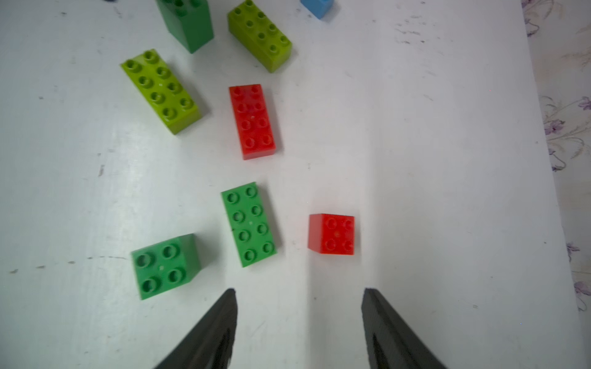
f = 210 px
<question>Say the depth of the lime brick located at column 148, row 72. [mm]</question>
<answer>184 mm</answer>
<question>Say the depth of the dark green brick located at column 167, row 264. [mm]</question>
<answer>148 mm</answer>
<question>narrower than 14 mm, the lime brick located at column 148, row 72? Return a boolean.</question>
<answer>False</answer>
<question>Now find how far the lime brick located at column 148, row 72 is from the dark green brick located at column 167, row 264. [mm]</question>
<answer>156 mm</answer>
